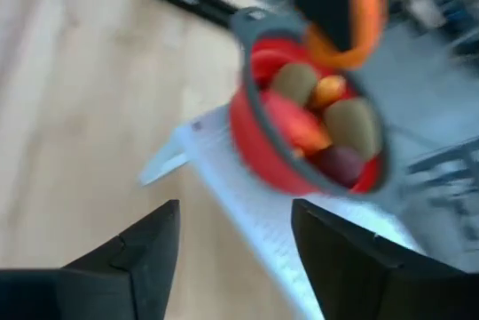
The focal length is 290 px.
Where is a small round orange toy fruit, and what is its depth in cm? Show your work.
Position in the image: (328, 92)
Opposite edges: (320, 80), (331, 102)
Apparent span = √((331 - 320)² + (102 - 80)²) = 25 px
Physical span ≈ 2.7 cm
Depth = focal length × physical span / apparent span = 290 × 2.7 / 25 = 31.3 cm
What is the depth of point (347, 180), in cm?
24.9
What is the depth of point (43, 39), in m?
0.396
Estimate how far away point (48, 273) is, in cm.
3.5
